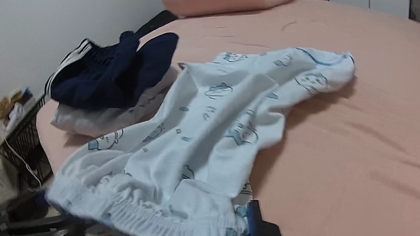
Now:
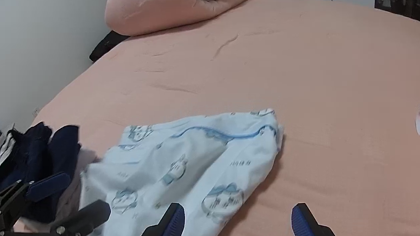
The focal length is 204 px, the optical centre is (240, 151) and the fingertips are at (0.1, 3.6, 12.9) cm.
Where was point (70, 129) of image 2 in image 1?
[170, 37]
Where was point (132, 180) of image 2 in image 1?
[230, 76]
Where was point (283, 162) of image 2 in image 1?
[356, 88]
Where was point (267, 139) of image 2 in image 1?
[347, 65]
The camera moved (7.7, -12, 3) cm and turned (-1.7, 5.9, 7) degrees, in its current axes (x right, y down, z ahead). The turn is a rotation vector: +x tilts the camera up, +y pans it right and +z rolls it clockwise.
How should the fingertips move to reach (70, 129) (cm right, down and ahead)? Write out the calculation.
In image 1: (170, 37)
Lens distortion: too large to triangulate
Depth ≈ 19.0 cm
Right of the camera ≈ -21.5 cm
Down from the camera ≈ -2.7 cm
Offset = (right, down, depth) - fingertips = (-21.5, -2.7, 19.0) - (0.1, 3.6, 12.9) = (-21.6, -6.3, 6.1) cm
Between the fingers? no
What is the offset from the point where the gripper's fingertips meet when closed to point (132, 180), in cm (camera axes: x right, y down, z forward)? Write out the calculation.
In image 1: (230, 76)
Lens distortion: noticeable, but triangulation still works here
Corrected for the turn = (230, 76) rotated by (1.7, -5.9, -7) degrees = (199, 71)
Parallax in y = 71 - 180 = -109 px
Pixels from centre = 71 - 151 = -80 px
Depth = (focal length · move down - pixels from centre · move ahead) / parallax = (204 · (-12) - (-80) · 3) / (-109) = (-2448 - (-240)) / (-109) = -2208 / (-109) = 20.3 cm
Right of the camera ≈ -12.0 cm
Down from the camera ≈ 3.3 cm
Offset = (right, down, depth) - fingertips = (-12.0, 3.3, 20.3) - (0.1, 3.6, 12.9) = (-12.1, -0.3, 7.4) cm
Between the fingers? no
